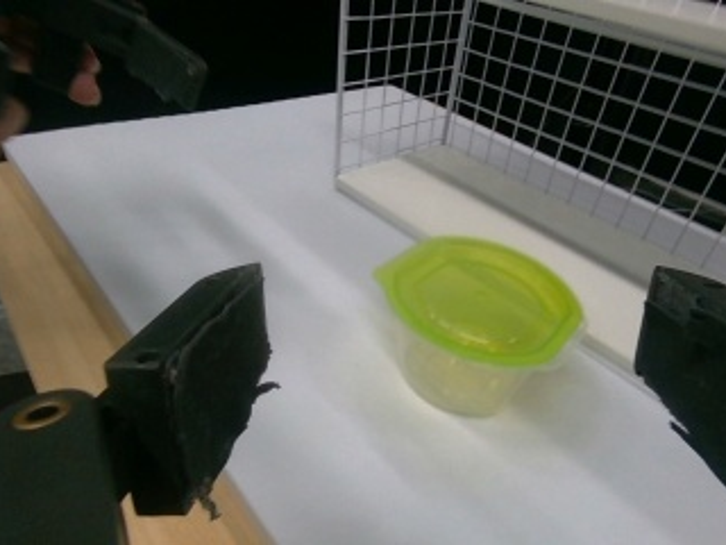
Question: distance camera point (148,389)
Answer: 6.5 centimetres

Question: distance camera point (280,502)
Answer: 23.1 centimetres

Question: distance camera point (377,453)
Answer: 25.3 centimetres

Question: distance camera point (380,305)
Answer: 34.4 centimetres

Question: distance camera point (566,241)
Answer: 40.1 centimetres

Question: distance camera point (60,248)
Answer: 40.2 centimetres

